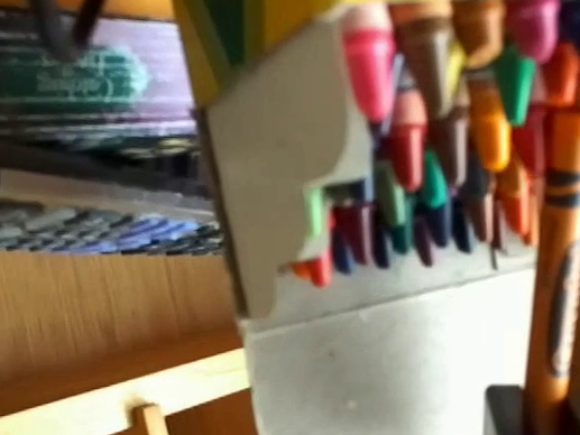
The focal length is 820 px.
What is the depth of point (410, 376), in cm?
16.4
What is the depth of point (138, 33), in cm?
17.5
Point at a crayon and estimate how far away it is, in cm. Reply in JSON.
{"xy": [420, 16], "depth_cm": 10.0}
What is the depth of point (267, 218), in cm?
12.3
